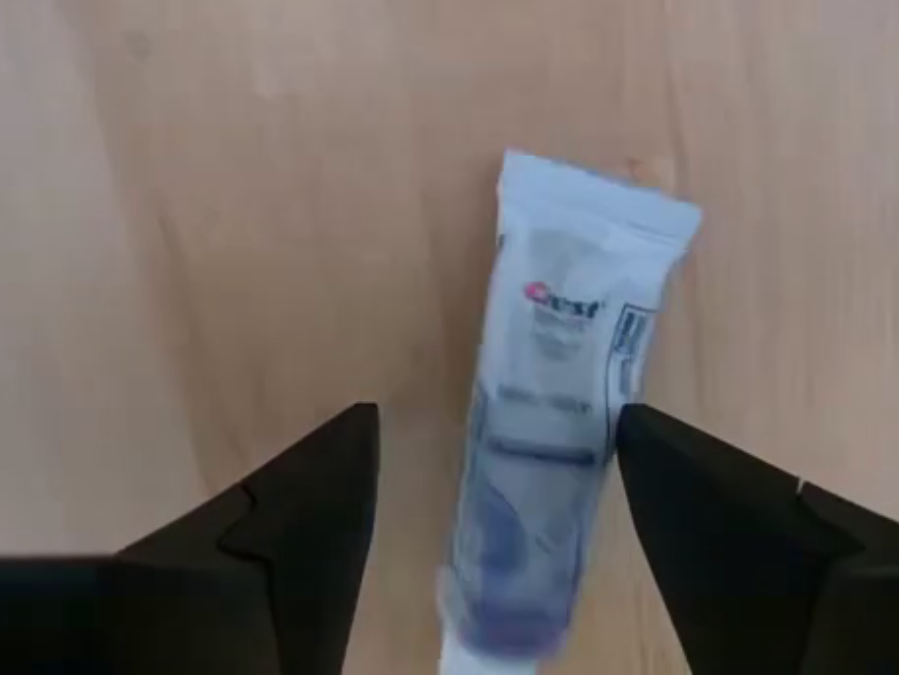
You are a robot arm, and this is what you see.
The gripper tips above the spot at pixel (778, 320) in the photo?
No.
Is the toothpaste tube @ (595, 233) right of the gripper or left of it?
right
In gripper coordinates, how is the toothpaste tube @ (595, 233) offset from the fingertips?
1.5 cm right / 3.3 cm up / 1.1 cm forward.
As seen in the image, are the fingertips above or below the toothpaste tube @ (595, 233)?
Below.
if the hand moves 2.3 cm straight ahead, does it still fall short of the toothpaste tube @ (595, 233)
No.
